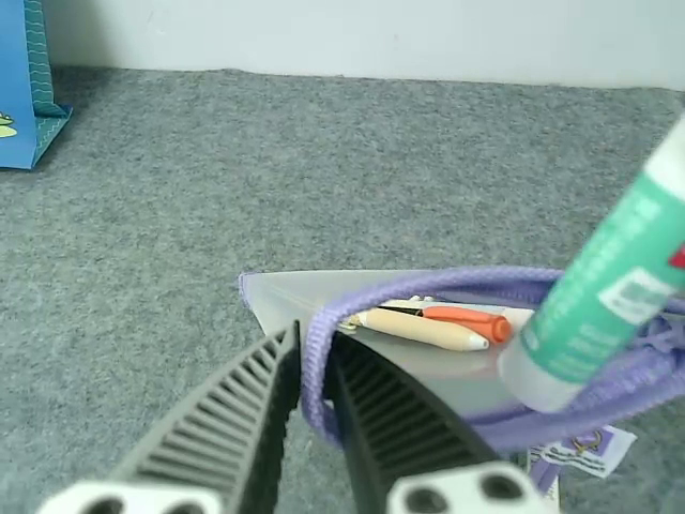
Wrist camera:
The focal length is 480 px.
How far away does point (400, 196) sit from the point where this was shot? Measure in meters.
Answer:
It's about 0.385 meters away.
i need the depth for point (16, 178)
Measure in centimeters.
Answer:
Its depth is about 38.0 centimeters.
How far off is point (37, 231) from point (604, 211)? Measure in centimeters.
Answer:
Straight line: 42.9 centimeters.
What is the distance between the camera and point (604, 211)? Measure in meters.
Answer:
That's 0.386 meters.
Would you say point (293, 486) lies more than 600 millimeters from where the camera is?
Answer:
no
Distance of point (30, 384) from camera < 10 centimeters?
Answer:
no
